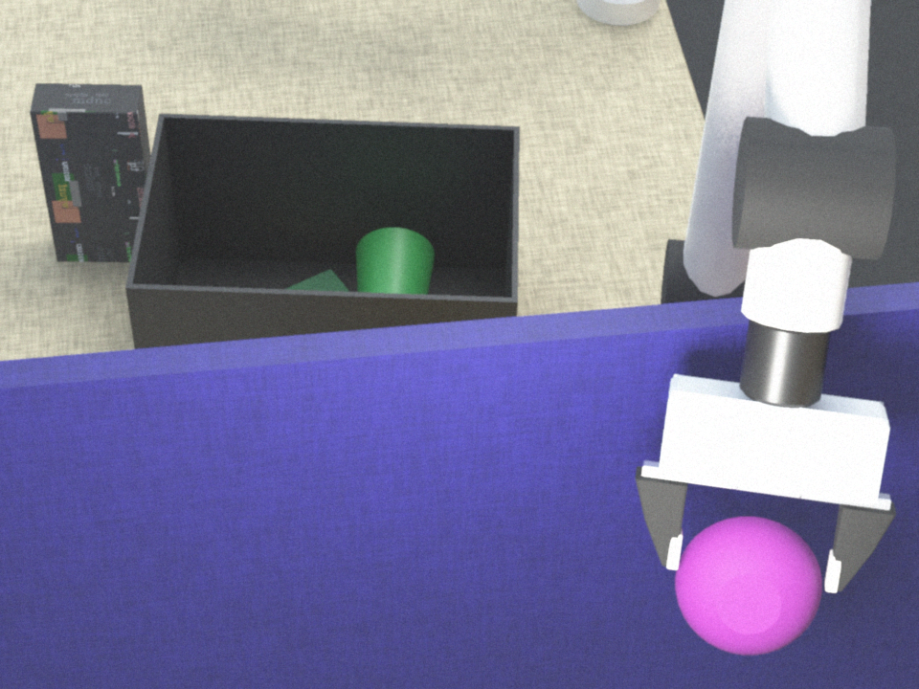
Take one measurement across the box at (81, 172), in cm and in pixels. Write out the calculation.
Physical size ~ 8.9 cm
Endpoints: (41, 172), (146, 172)
Size in pixels = 146 - 41 = 105 px
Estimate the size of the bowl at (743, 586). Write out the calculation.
Physical size ~ 8.0 cm
Endpoints: (676, 586), (821, 586)
Size in pixels = 821 - 676 = 145 px
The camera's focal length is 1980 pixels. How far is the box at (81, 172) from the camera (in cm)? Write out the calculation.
Distance from the camera = focal length * physical size / size in pixels = 1980 * 8.9 / 105 = 167.8 cm
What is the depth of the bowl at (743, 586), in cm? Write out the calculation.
Distance from the camera = focal length * physical size / size in pixels = 1980 * 8.0 / 145 = 109.2 cm
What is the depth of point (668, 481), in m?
1.076
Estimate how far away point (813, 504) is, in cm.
124.4
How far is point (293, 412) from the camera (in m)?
1.108
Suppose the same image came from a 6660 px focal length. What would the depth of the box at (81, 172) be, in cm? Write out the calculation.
Distance from the camera = focal length * physical size / size in pixels = 6660 * 8.9 / 105 = 564.5 cm
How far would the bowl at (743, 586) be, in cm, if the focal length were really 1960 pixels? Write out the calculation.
Distance from the camera = focal length * physical size / size in pixels = 1960 * 8.0 / 145 = 108.1 cm
